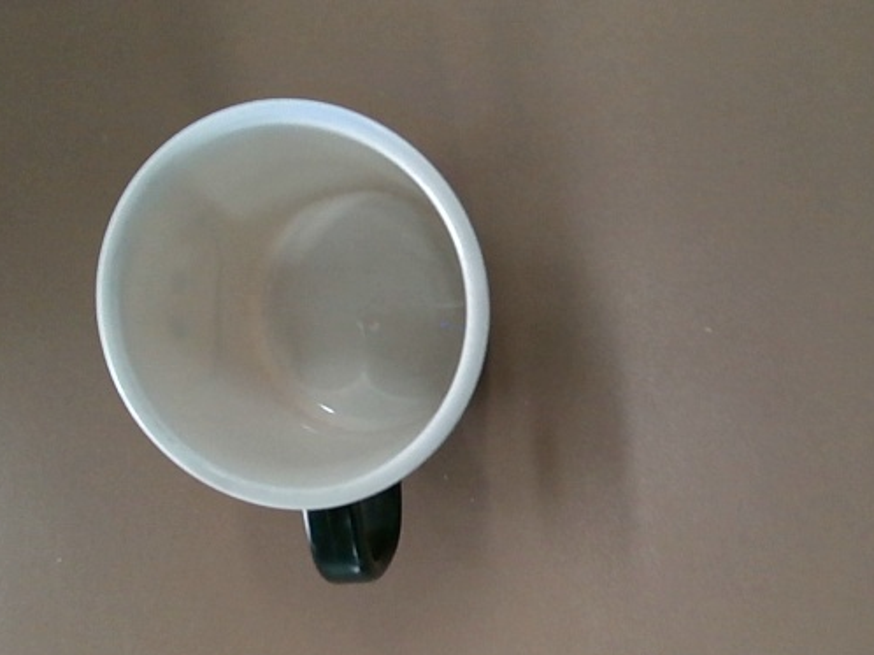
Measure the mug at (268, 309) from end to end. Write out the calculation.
Actual size: about 9.7 cm
Edge pixels: (107, 229), (465, 407)
Size in the image = sqrt((465 - 107)^2 + (407 - 229)^2) = 400 px
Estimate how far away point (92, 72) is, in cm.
23.9
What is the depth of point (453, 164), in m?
0.235
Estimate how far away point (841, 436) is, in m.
0.238
